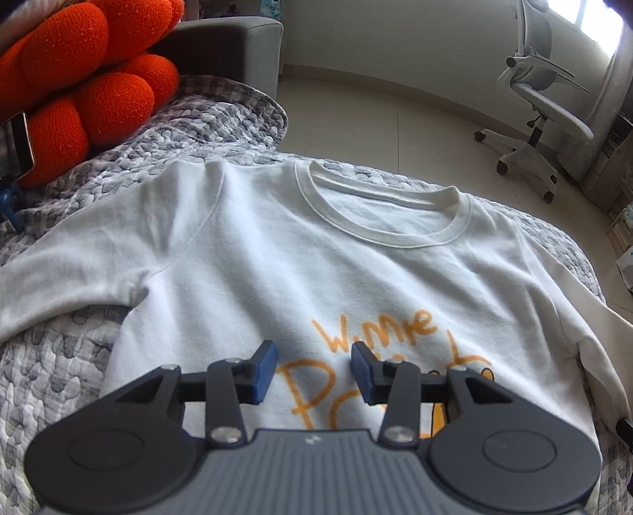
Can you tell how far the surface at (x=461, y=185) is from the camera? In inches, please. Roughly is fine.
Its depth is about 42 inches.

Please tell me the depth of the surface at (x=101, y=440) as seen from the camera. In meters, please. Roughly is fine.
Its depth is about 0.05 meters.

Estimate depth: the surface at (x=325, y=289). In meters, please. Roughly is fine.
Around 0.19 meters.

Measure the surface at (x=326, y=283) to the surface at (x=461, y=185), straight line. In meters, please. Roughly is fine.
Approximately 1.12 meters.

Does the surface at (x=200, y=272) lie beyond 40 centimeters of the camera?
no

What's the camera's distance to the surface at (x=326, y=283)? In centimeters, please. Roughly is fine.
19 centimeters, roughly.

